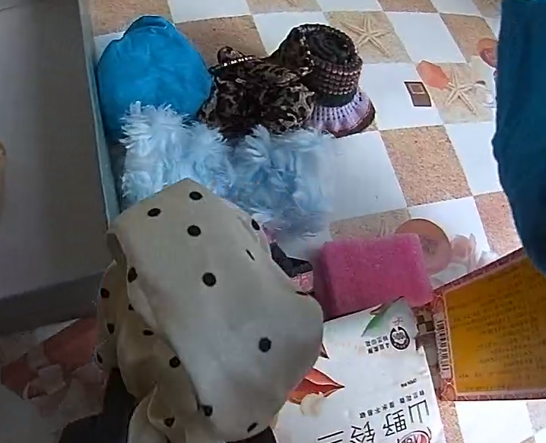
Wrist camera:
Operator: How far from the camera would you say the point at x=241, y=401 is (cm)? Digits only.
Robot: 7.4
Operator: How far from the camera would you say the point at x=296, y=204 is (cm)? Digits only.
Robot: 25.8
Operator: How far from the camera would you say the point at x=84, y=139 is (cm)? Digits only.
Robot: 30.1
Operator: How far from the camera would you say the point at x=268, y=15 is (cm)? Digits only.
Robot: 37.4
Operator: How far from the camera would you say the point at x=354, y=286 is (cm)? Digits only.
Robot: 28.3
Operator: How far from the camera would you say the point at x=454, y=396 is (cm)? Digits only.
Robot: 27.5
